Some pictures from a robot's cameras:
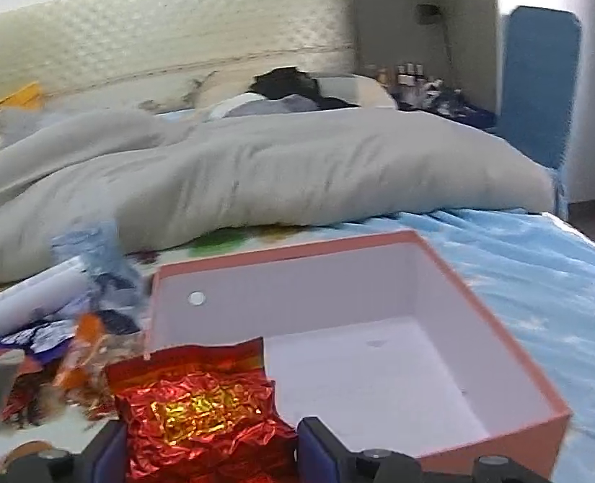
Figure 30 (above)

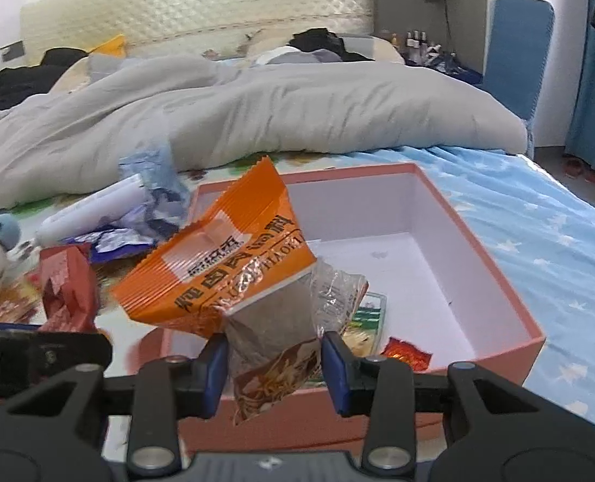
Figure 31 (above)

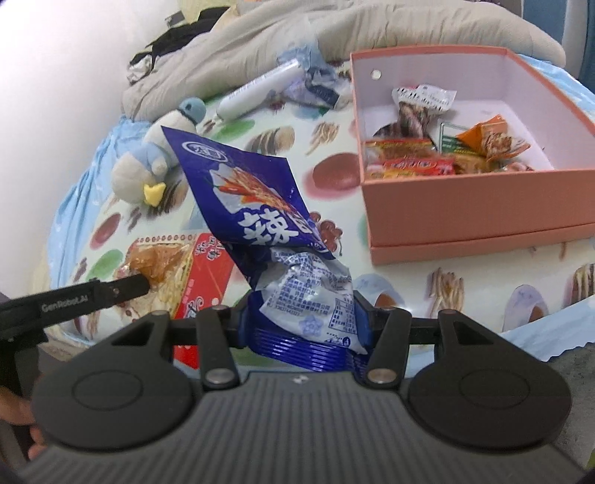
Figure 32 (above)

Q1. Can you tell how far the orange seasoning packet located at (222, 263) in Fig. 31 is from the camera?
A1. 0.15 metres

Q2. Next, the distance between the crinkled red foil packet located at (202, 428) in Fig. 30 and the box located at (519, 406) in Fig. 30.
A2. 0.36 metres

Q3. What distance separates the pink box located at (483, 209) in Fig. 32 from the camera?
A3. 0.20 metres

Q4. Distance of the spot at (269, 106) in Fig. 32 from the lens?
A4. 0.60 metres

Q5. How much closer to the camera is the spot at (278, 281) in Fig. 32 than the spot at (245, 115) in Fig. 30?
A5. 1.26 metres

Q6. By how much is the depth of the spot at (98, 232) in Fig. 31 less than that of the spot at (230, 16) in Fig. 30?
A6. 1.32 metres

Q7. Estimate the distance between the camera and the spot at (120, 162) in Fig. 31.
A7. 0.74 metres

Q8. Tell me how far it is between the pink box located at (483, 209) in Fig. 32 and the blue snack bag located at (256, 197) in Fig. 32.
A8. 0.20 metres

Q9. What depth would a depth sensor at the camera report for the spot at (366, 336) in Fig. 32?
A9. 0.10 metres

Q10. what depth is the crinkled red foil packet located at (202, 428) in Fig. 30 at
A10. 0.14 metres

